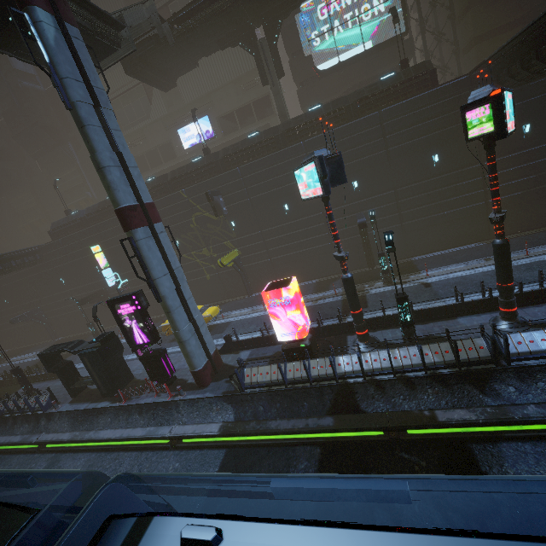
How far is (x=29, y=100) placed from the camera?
39.9 m

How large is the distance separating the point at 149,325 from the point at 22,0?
14585 millimetres

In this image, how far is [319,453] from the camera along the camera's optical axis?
1046 cm

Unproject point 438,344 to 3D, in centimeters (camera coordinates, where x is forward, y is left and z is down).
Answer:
(1130, -687, 295)

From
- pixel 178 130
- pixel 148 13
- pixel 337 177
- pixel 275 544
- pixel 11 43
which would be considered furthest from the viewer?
pixel 178 130

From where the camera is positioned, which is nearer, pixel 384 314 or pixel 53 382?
pixel 384 314

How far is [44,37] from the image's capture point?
10.8 m

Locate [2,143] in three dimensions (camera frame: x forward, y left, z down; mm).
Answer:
(46594, 46084, -22059)

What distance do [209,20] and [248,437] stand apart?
97.3ft

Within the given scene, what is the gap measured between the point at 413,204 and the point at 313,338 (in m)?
14.9

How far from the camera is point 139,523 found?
11.3ft

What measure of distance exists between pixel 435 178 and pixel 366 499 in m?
23.2

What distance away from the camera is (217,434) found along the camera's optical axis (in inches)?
476

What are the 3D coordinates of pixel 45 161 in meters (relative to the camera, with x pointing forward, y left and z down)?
(45.25, 37.68, -18.45)

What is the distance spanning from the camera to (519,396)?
9.69 m

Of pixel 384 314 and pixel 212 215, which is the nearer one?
pixel 384 314

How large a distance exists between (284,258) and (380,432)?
58.5 feet

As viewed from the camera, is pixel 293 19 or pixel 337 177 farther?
pixel 293 19

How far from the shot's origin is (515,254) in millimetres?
18000

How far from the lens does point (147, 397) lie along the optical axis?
52.9ft

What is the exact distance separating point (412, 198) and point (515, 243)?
25.1ft

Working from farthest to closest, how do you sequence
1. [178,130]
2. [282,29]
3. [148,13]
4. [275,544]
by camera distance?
[178,130], [282,29], [148,13], [275,544]

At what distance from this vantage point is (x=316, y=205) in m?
24.0
